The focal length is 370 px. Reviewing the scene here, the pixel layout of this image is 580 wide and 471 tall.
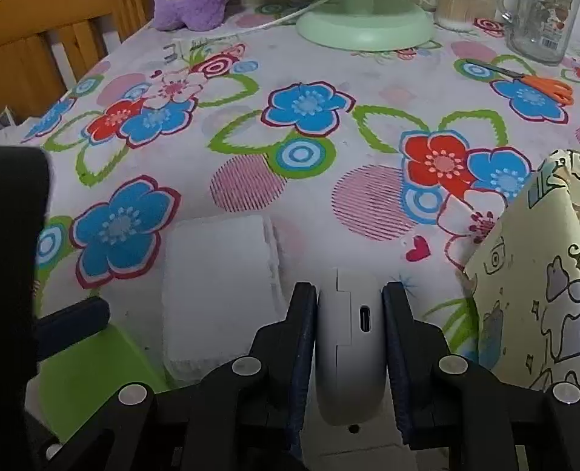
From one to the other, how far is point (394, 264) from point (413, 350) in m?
0.12

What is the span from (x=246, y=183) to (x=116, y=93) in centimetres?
23.0

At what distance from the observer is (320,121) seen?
288 millimetres

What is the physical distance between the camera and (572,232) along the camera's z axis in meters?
0.09

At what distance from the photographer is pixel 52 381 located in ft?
0.55

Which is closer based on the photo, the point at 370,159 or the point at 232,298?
the point at 232,298

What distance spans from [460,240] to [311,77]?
21.7cm

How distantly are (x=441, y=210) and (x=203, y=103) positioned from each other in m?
0.23

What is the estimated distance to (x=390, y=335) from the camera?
96mm

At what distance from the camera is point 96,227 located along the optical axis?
24.2cm

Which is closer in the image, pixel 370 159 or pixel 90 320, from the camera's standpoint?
pixel 90 320

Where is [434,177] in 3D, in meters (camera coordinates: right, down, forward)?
(0.098, -0.039, 0.238)

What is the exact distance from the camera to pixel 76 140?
12.42 inches

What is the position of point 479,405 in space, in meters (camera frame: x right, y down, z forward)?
(0.036, 0.035, 0.062)

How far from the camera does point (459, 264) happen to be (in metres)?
0.20

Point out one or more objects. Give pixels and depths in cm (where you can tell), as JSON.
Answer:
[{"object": "wooden chair", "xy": [30, 40]}, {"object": "glass mug jar", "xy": [546, 10]}, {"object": "white rounded case", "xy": [350, 354], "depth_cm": 9.9}, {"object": "box", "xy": [528, 280], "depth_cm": 11.7}]

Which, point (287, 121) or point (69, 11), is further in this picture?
point (69, 11)

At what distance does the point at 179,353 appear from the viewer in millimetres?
152
